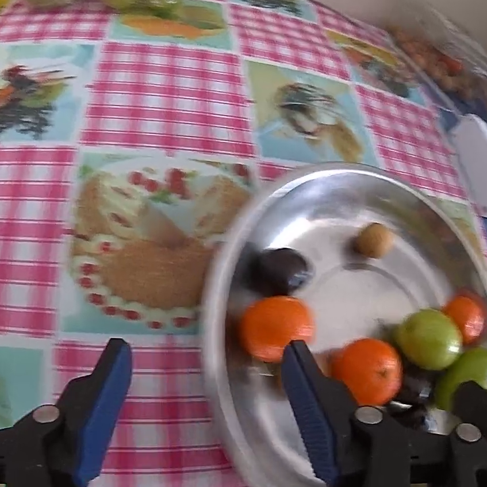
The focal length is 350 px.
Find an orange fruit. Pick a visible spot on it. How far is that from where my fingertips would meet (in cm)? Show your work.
Where the fingertips would meet: pixel (202, 345), depth ≈ 13.1 cm
Orange fruit: pixel (272, 321), depth ≈ 16.7 cm
Ahead = object depth - fingertip depth = 16.7 - 13.1 = 3.6 cm
Right of the fingertips ≈ 3.3 cm
Down from the fingertips ≈ -0.2 cm
Distance = sqrt(ahead^2 + right^2 + down^2) = sqrt(3.6^2 + 3.3^2 + (-0.2)^2) = 4.9 cm
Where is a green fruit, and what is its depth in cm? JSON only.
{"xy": [428, 337], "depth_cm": 18.0}
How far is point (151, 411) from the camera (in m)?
0.165
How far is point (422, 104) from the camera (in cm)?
33.7
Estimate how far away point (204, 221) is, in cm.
21.3
